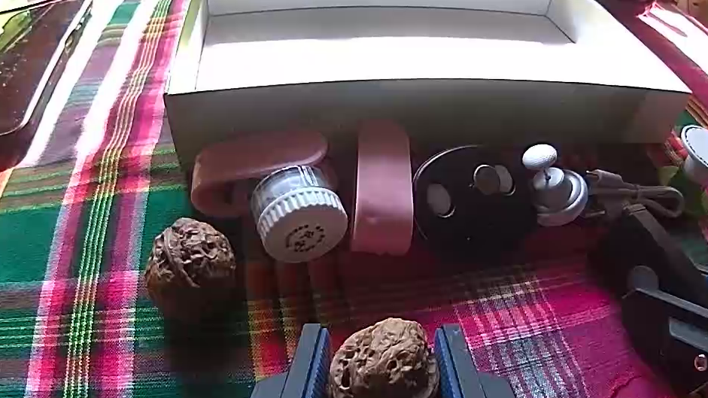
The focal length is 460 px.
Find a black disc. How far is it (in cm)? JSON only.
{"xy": [472, 199], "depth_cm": 15.0}
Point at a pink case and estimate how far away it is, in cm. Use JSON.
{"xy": [382, 191], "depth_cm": 14.2}
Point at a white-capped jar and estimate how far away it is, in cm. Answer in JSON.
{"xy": [299, 211], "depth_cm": 13.0}
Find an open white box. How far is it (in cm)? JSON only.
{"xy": [419, 85], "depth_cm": 16.0}
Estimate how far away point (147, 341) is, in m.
0.123
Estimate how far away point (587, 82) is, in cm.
17.5
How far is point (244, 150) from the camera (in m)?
0.148
